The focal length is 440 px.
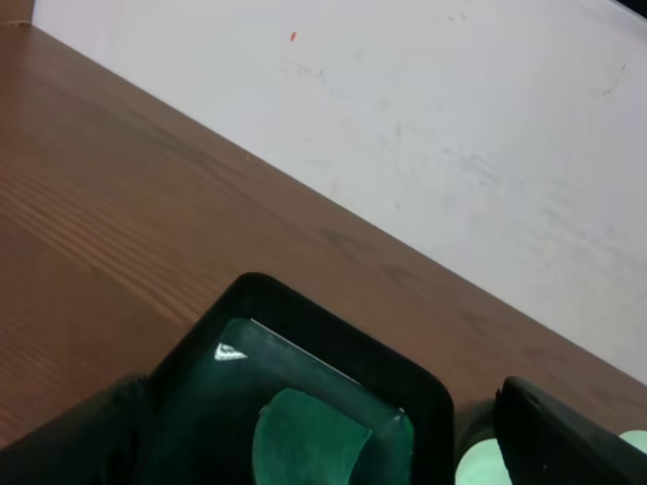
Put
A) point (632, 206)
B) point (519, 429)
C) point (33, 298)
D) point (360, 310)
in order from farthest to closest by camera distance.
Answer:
point (632, 206)
point (360, 310)
point (33, 298)
point (519, 429)

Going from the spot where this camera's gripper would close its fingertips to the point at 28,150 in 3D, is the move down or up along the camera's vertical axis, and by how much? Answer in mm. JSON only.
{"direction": "up", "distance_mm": 118}

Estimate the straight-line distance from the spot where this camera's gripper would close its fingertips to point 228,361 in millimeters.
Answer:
232

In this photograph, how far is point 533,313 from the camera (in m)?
0.628

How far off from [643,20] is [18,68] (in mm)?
696

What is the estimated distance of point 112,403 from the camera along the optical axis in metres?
0.078

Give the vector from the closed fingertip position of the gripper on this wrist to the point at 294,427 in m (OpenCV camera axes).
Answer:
(-0.016, 0.075, 0.162)

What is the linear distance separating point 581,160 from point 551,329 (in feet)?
0.817

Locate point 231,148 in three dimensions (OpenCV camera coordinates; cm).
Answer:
(-12.7, -12.9, 60.3)

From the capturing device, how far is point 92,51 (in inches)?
23.90

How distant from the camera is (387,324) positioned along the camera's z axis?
444mm

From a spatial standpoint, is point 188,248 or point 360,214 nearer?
point 188,248

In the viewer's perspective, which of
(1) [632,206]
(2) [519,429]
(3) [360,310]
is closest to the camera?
(2) [519,429]

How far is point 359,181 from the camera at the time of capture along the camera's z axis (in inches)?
23.55

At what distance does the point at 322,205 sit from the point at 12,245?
0.367 metres

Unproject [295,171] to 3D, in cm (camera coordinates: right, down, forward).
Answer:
(-3.9, -9.9, 61.2)

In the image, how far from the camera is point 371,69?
534mm

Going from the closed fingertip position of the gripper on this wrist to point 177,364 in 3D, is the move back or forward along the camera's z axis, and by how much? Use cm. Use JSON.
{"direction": "forward", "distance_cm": 18.1}

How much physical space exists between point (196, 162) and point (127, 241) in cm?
19.0

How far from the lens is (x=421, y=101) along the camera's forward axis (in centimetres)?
53.7

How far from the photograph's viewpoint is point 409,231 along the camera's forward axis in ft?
2.012

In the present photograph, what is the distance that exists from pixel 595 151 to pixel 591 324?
251 millimetres

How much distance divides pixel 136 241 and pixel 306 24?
33.7cm

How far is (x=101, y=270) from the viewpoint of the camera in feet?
1.067

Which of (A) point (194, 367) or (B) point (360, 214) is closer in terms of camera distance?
(A) point (194, 367)

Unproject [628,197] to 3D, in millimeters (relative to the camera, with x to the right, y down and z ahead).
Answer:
(376, -56, 533)

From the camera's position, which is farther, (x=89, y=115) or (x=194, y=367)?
(x=89, y=115)
